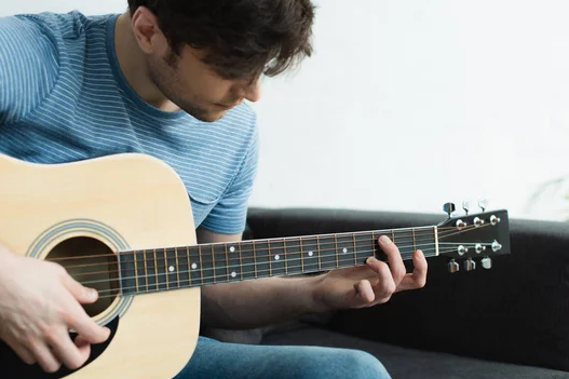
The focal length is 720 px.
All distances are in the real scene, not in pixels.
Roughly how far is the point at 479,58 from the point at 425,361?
3.52ft

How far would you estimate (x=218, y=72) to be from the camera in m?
1.03

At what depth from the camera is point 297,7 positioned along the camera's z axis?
99cm

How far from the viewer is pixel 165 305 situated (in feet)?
3.43

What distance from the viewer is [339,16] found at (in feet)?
7.27

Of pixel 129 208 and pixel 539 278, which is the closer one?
pixel 129 208

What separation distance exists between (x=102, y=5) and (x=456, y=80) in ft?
3.62

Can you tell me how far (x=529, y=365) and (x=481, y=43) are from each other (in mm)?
1105

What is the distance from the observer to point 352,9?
7.29 feet

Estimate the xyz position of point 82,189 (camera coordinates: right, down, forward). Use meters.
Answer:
(-0.28, 0.00, 1.00)

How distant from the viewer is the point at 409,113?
2260 millimetres

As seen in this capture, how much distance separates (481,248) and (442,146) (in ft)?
3.24

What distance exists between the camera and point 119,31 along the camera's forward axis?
1128 millimetres

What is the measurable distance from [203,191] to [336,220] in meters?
0.63

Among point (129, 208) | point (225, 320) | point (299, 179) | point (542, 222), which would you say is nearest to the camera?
point (129, 208)

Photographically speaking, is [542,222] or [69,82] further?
[542,222]

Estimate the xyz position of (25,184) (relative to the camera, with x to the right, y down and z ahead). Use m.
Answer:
(-0.35, -0.01, 0.96)

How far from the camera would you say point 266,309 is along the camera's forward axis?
125 centimetres

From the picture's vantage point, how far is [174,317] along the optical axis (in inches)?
41.4

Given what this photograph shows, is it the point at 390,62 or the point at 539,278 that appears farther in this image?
the point at 390,62

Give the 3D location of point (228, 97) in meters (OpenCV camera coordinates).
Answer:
(-0.08, -0.14, 1.08)

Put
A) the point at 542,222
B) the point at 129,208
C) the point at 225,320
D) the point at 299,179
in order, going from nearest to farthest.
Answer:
the point at 129,208 → the point at 225,320 → the point at 542,222 → the point at 299,179

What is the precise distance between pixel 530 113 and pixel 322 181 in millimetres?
682
